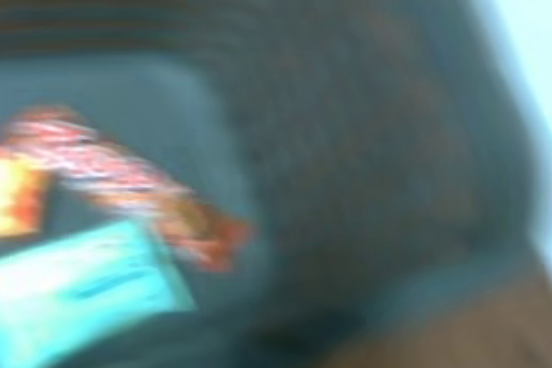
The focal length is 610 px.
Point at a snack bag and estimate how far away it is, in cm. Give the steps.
Pixel: (127, 186)
Edge pixels: (19, 116), (233, 254)
Span in the image = √((233 − 19)² + (254 − 116)²) = 255 px
True span ≈ 18.4 cm
Distance = focal length × true span / span in the image = 610 × 18.4 / 255 = 44.0 cm
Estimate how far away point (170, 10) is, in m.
0.456
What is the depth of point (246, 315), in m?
0.467
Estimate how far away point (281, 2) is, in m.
0.424
